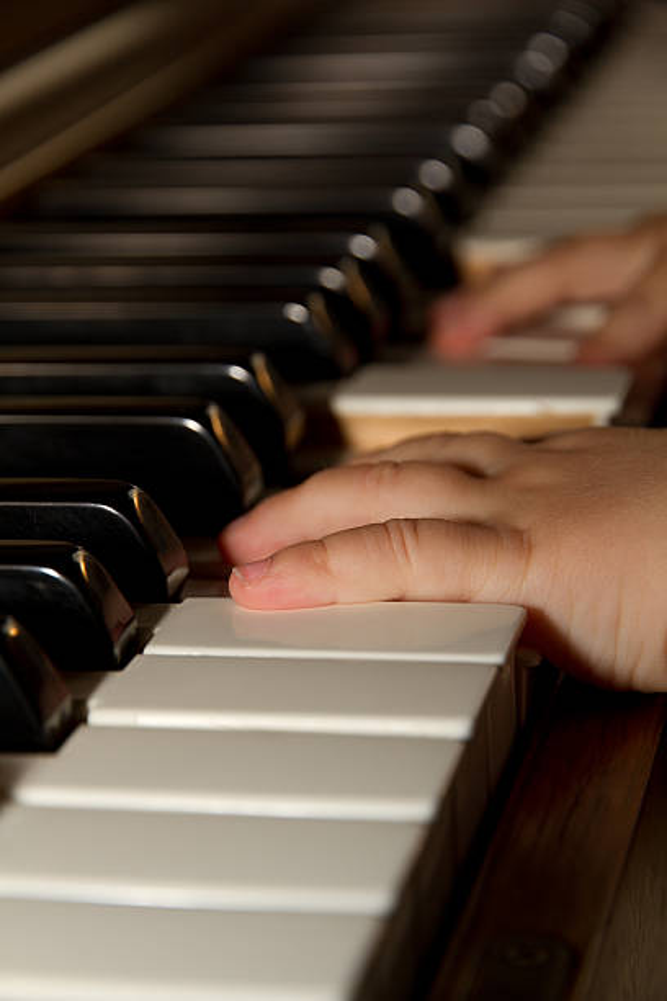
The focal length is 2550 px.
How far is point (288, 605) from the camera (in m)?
0.39
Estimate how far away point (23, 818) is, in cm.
34.3
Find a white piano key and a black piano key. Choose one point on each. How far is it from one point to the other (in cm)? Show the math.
White piano key: at (296, 694), depth ≈ 36.5 cm
Black piano key: at (299, 139), depth ≈ 59.5 cm
Gap across the image ≈ 11.2 cm
Depth gap = 59.5 − 36.5 = 23.0 cm
Total distance = √(gap across the image² + depth gap²) = √(11.2² + 23.0²) = 25.6 cm
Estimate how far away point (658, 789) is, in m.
0.38
